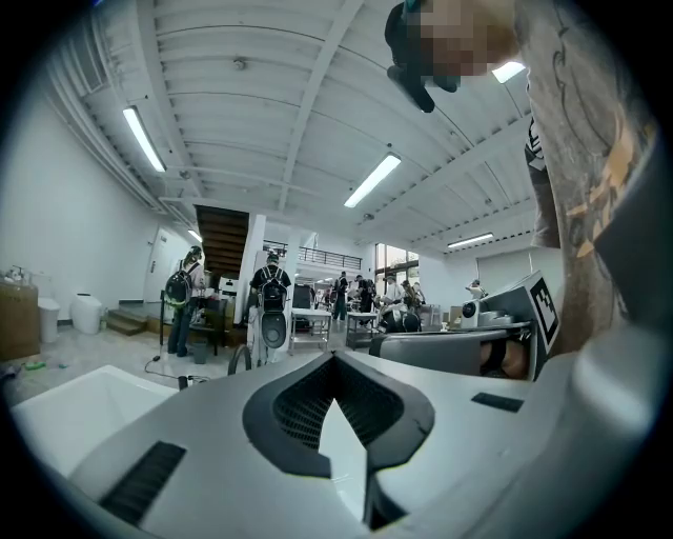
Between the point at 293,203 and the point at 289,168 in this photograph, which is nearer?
the point at 289,168

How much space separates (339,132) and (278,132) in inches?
29.03

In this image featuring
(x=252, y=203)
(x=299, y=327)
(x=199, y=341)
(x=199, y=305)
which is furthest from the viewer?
(x=299, y=327)

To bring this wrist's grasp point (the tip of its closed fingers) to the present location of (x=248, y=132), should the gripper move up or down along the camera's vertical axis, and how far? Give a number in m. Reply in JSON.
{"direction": "up", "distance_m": 1.750}

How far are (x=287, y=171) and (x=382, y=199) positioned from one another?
1738 millimetres

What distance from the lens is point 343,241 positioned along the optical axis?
222.52 inches

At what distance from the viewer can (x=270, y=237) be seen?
5.24 m

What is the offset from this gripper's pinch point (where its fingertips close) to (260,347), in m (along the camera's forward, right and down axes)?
(1.803, -1.047, 1.009)

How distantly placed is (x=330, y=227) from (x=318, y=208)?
525 mm

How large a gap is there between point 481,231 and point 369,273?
12.429 ft

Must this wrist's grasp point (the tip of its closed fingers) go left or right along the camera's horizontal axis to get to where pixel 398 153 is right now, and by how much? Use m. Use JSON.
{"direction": "right", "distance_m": 0.783}

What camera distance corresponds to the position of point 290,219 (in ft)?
10.46

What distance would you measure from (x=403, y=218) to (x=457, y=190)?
1342mm

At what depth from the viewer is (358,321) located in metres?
3.52

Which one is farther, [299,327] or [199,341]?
[299,327]

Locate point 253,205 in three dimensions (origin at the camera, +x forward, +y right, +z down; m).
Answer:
(2.824, -1.643, -1.273)

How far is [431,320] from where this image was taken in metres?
4.89

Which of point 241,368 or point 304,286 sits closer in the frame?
point 241,368

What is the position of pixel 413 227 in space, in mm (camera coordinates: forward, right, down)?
(3708, 1939, -1058)

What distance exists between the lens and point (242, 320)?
2.87m

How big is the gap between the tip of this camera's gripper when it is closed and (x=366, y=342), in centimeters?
370.4

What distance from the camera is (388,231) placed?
4.07 meters

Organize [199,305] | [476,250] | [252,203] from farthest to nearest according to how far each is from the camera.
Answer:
[476,250] → [252,203] → [199,305]

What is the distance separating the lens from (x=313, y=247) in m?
5.31

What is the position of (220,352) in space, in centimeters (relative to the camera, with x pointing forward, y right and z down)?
(207.4, -189.2, 134.0)

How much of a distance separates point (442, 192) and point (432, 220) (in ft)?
3.42

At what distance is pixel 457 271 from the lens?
4.76 meters
